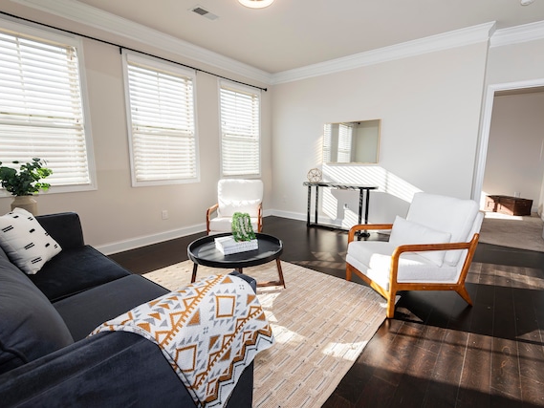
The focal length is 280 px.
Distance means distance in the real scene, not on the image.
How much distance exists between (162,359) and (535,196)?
27.0 feet

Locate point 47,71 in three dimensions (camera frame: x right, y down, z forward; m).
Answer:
(-2.33, -1.38, 2.91)

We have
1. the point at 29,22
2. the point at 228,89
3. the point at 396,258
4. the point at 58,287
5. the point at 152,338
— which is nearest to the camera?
the point at 152,338

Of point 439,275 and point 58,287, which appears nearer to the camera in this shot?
point 58,287

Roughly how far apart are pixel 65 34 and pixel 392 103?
420 centimetres

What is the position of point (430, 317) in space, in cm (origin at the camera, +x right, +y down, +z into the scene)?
(123, 88, 212)

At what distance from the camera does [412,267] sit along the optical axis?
211 centimetres

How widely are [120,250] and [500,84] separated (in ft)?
17.8

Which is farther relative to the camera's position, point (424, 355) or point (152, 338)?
point (424, 355)

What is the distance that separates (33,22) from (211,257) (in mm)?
2950

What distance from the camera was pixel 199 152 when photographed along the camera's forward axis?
4375 millimetres

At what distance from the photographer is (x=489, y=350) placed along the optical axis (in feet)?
5.79

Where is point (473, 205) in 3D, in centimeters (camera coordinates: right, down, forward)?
(163, 2, 220)

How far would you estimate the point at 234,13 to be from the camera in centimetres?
311

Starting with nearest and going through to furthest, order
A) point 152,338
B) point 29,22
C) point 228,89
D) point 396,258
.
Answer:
point 152,338, point 396,258, point 29,22, point 228,89

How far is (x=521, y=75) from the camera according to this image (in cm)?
346

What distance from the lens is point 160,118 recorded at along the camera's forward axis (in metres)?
3.87

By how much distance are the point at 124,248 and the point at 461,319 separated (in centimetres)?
374

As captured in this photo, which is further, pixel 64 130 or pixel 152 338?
pixel 64 130

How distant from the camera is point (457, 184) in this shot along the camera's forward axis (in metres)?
3.75

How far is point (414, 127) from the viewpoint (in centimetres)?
400

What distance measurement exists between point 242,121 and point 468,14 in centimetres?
349

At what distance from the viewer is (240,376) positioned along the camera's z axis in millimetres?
964
